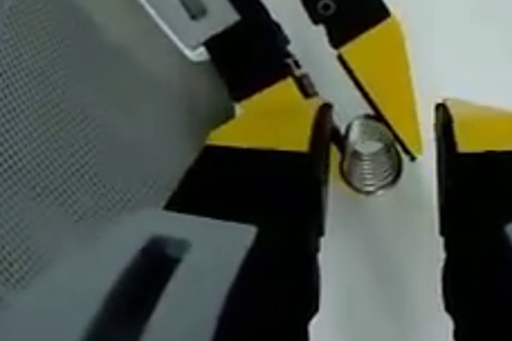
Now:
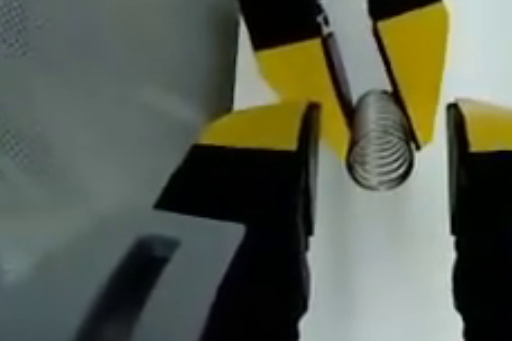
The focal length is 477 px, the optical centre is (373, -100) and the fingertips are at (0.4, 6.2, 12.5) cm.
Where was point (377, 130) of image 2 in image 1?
[364, 149]
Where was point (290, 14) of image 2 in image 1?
[260, 61]
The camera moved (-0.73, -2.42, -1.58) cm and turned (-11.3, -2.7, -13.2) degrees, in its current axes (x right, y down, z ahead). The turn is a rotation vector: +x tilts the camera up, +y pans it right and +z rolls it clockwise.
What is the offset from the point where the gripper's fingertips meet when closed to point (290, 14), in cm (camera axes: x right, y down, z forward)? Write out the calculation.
Same point in image 1: (260, 61)
Lens distortion: noticeable, but triangulation still works here
Corrected for the turn = (260, 61) rotated by (11.3, 2.7, 13.2) degrees = (266, -64)
Disparity in y = -64 - 14 = -78 px
Pixels from centre = -64 - (-100) = 36 px
Depth = (focal length · move down - pixels from centre · move ahead) / disparity = (477 · (-2.42) - 36 · (-1.58)) / (-78) = (-1154.34 - (-56.88)) / (-78) = -1097.46 / (-78) = 14.1 cm
Right of the camera ≈ -2.5 cm
Down from the camera ≈ 3.5 cm
Offset = (right, down, depth) - fingertips = (-2.5, 3.5, 14.1) - (0.4, 6.2, 12.5) = (-2.9, -2.7, 1.6) cm
Between the fingers? no
